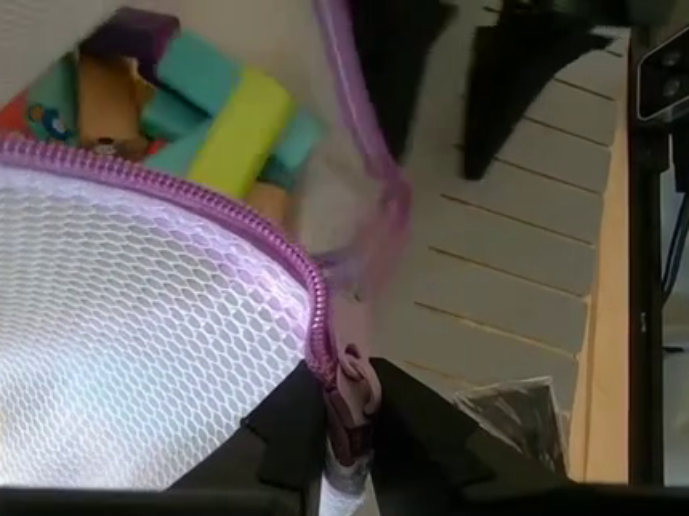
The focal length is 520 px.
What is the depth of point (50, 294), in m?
0.137
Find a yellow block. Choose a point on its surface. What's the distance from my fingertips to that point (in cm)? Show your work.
Where the fingertips would meet: pixel (337, 383), depth ≈ 11.0 cm
Yellow block: pixel (255, 114), depth ≈ 24.5 cm
Ahead = object depth - fingertip depth = 24.5 - 11.0 = 13.5 cm
Right of the fingertips ≈ -2.6 cm
Down from the fingertips ≈ -10.3 cm
Total distance = sqrt(ahead^2 + right^2 + down^2) = sqrt(13.5^2 + (-2.6)^2 + (-10.3)^2) = 17.2 cm
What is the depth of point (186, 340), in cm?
13.5
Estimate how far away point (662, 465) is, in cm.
28.6
